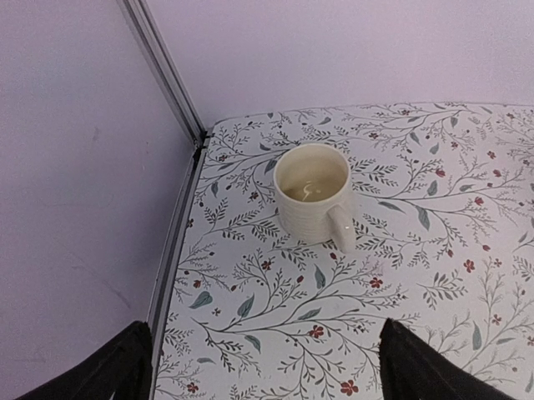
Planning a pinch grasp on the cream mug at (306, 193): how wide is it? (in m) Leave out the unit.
0.087

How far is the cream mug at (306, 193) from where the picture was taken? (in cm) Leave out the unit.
38.2

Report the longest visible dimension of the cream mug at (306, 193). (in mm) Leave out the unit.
123

